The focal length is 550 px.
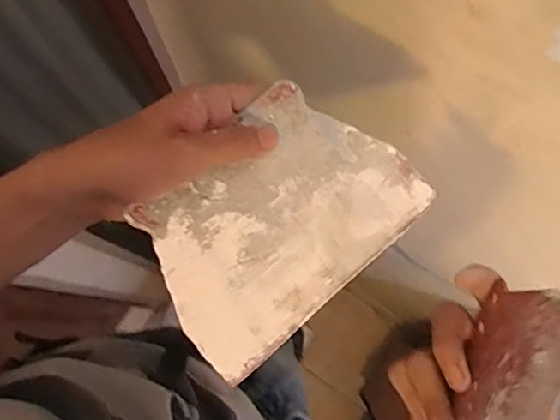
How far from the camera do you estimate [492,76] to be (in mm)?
514

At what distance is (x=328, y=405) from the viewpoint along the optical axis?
231.5 centimetres

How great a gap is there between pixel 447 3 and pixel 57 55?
2.200ft

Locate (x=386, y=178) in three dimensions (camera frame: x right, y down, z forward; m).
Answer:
(0.069, -0.020, 0.356)

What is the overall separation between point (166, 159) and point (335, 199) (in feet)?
0.35

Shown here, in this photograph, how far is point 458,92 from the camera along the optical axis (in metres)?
0.57

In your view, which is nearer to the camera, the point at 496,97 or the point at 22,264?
the point at 22,264

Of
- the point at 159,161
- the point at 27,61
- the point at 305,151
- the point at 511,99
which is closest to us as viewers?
the point at 159,161

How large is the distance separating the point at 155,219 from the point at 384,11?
317 millimetres

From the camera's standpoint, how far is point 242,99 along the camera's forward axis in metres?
0.36

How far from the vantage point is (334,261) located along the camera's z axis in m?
0.34

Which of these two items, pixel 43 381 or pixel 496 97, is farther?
pixel 496 97

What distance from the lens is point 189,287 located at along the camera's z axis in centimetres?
33.7

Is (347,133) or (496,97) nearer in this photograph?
(347,133)

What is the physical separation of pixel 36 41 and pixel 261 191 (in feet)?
2.23

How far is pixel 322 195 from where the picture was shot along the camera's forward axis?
0.35m

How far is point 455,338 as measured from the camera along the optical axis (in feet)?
1.13

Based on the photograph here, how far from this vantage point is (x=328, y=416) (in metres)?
2.30

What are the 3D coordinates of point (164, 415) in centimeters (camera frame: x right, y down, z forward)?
(-9.2, 16.3, 44.3)

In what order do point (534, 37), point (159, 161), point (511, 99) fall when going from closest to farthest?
point (159, 161)
point (534, 37)
point (511, 99)

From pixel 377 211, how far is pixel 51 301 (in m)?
1.22

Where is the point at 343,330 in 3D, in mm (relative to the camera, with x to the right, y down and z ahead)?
(269, 509, 2325)

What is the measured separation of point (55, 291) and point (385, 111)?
1.01 m
